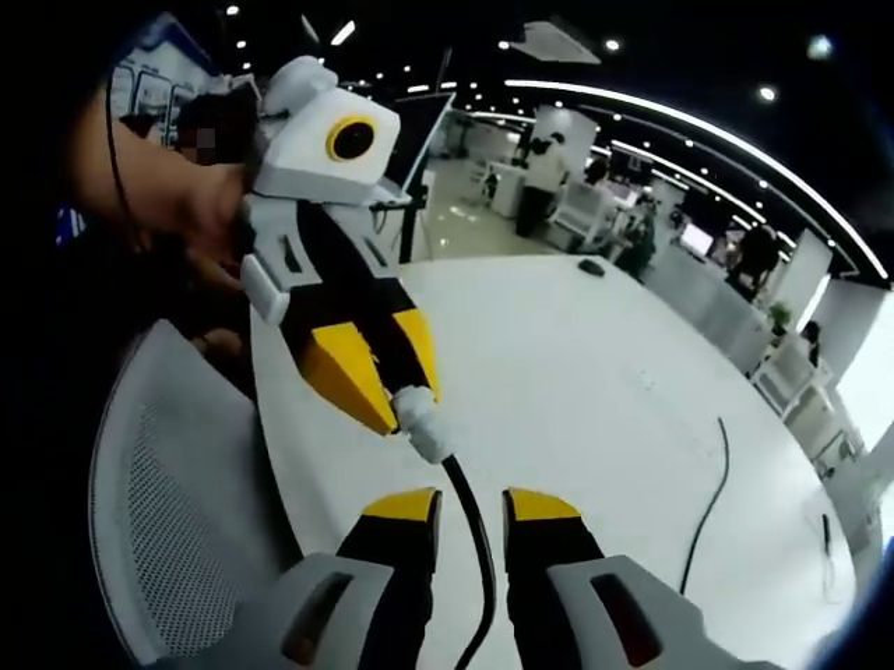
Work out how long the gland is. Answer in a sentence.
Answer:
I'd guess 3.3cm.
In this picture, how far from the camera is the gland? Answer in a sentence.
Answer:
The gland sits about 11.0cm away.
